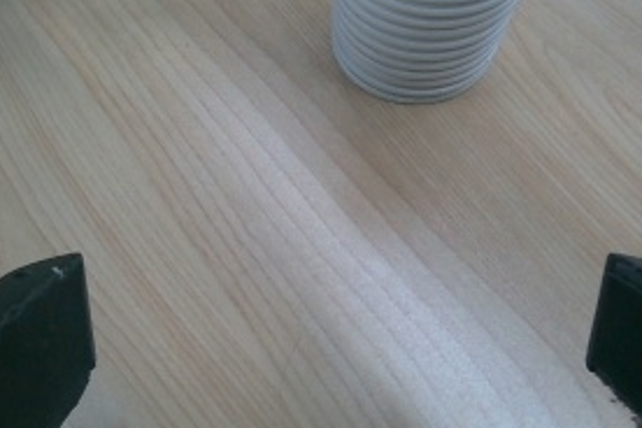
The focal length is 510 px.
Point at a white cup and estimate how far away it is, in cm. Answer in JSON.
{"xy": [424, 12], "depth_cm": 17.0}
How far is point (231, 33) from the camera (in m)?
0.236
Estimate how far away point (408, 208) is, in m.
0.196
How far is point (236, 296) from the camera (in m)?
0.185
